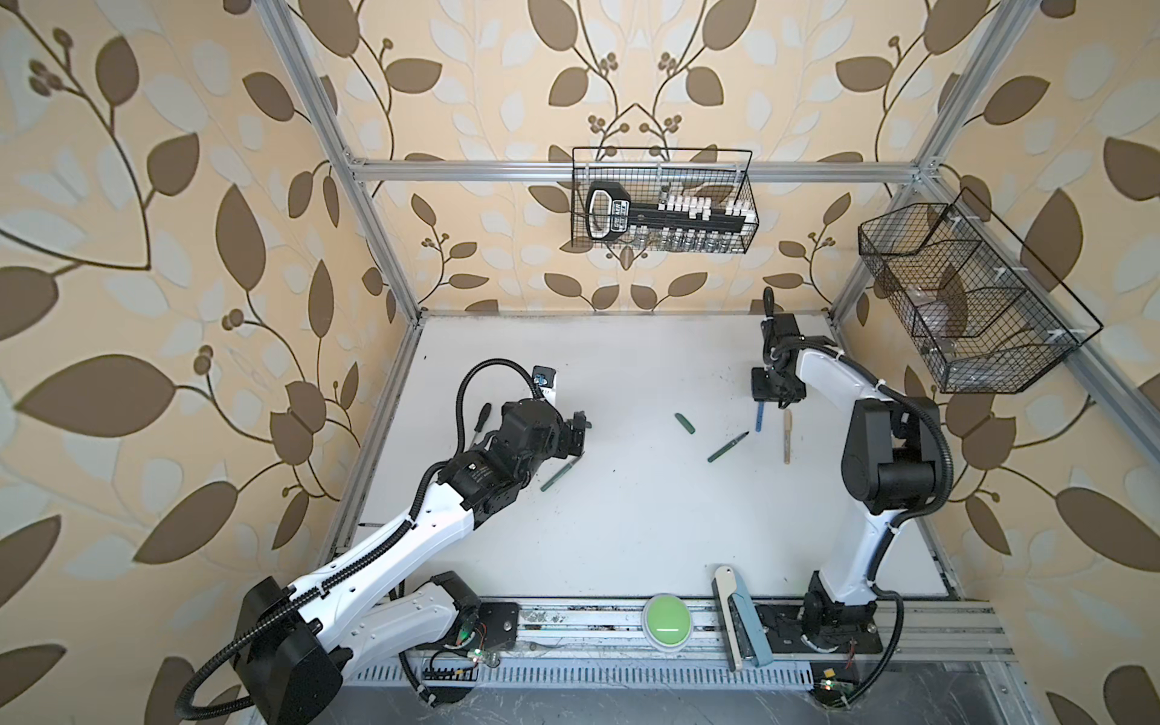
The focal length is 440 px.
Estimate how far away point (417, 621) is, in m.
0.57
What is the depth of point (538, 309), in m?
1.26
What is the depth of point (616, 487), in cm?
91.9
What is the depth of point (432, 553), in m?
0.50
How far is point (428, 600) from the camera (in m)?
0.62
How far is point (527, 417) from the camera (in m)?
0.56
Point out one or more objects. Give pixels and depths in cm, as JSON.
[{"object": "grey teal tool holder", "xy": [744, 637], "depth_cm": 71.8}, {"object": "black handled screwdriver", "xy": [479, 425], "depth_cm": 99.8}, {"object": "green round button", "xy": [667, 625], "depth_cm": 73.3}, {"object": "black bit set case", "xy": [672, 222], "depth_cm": 84.6}]
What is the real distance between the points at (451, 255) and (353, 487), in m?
0.59
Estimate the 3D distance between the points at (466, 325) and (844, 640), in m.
1.06
